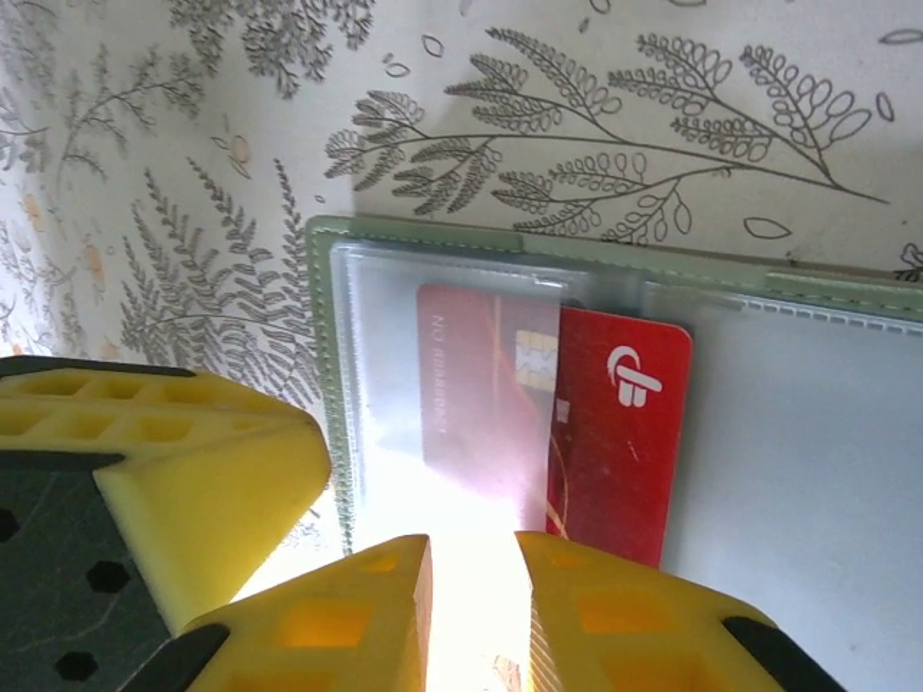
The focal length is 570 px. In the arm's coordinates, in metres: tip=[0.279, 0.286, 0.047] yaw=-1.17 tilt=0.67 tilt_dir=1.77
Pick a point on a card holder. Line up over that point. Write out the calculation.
Card holder: pixel (796, 515)
Where the gripper would land: (546, 493)
Gap right in the picture ≈ 0.042 m
Gap up in the picture ≈ 0.009 m (measured parallel to the ground, though from here the point appears below the landing spot)
Picture right, in the arm's axes = (cos(yaw), sin(yaw)) = (cos(-1.17), sin(-1.17)) = (0.390, -0.921)
Picture up, in the arm's axes = (-sin(yaw), cos(yaw)) = (0.921, 0.390)
Move = gap right × picture right + gap up × picture up = 0.042 × (0.390, -0.921) + 0.009 × (0.921, 0.390) = (0.025, -0.035) m
New position = tip + move = (0.279, 0.286) + (0.025, -0.035) = (0.304, 0.251) m
Distance to move = √(0.025² + (-0.035)²) = 0.043 m
Lined up already (within 0.02 m)? 0.043 ≥ 0.02, so no
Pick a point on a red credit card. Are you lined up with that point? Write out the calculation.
Red credit card: pixel (623, 366)
Where the gripper would land: (546, 493)
Gap right in the picture ≈ 0.014 m
Gap up in the picture ≈ 0.030 m
Picture right, in the arm's axes = (cos(yaw), sin(yaw)) = (cos(-1.17), sin(-1.17)) = (0.390, -0.921)
Picture up, in the arm's axes = (-sin(yaw), cos(yaw)) = (0.921, 0.390)
Move = gap right × picture right + gap up × picture up = 0.014 × (0.390, -0.921) + 0.030 × (0.921, 0.390) = (0.033, -0.001) m
New position = tip + move = (0.279, 0.286) + (0.033, -0.001) = (0.312, 0.285) m
Distance to move = √(0.033² + (-0.001)²) = 0.033 m
Lined up (within 0.02 m)? 0.033 ≥ 0.02, so no
